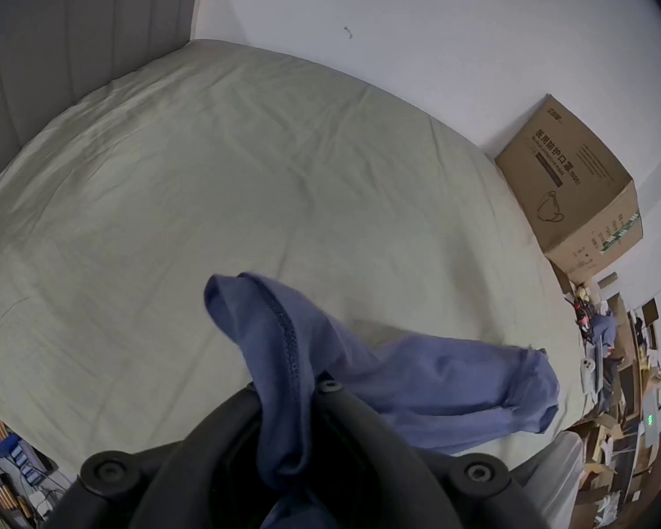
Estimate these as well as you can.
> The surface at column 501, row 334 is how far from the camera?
39.3 centimeters
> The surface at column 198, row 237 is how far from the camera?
25.2 centimeters
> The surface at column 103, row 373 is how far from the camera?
14.5 centimeters
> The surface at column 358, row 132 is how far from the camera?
51.9 centimeters
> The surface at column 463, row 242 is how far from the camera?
47.0 centimeters
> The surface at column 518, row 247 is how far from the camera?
62.1 centimeters
